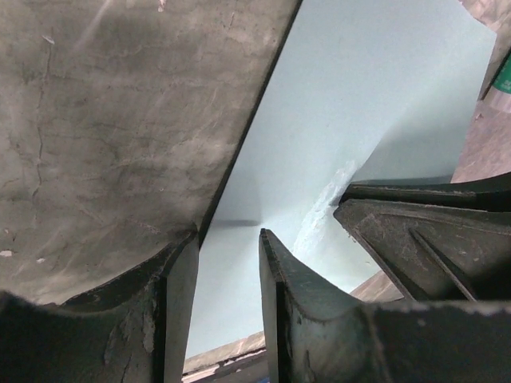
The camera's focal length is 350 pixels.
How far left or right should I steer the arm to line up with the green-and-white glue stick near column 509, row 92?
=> 6.8 inches to the right
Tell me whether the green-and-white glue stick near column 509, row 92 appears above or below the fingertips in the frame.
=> above
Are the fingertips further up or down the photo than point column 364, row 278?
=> up
